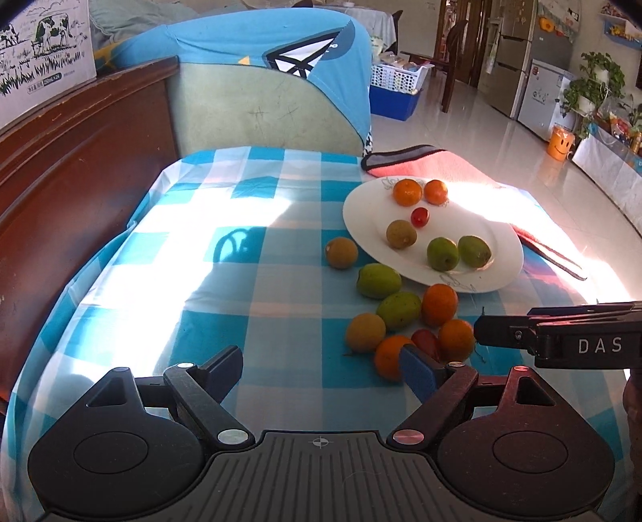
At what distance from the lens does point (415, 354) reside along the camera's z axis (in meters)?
0.116

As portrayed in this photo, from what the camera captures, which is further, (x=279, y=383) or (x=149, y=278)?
(x=149, y=278)

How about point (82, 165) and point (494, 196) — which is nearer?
point (82, 165)

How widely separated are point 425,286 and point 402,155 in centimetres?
25.9

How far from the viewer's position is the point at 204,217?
0.316 m

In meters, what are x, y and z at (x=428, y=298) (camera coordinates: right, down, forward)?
(0.079, 0.016, 0.212)

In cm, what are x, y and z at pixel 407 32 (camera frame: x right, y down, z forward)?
(124.2, -354.2, 312.6)

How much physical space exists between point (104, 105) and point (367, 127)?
14.85 inches

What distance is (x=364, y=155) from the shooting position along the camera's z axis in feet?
1.551

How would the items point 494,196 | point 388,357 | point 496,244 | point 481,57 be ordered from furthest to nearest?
point 481,57 > point 494,196 > point 496,244 > point 388,357

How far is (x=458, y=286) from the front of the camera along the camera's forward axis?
9.23 inches

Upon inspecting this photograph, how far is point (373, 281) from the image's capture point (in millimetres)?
229

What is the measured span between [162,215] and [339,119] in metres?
0.287

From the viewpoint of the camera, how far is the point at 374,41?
4.211 ft

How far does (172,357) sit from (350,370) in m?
0.130

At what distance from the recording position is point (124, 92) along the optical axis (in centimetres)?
23.2

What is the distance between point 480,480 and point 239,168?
1.437ft

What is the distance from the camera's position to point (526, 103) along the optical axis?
2.004 m

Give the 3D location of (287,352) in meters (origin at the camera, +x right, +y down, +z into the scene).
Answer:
(-0.025, 0.053, 0.206)

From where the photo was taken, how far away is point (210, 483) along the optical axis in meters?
0.044

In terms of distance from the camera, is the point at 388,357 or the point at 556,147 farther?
the point at 556,147

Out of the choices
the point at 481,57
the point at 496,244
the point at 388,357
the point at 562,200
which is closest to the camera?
the point at 388,357

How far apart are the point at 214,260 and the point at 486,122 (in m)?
2.530
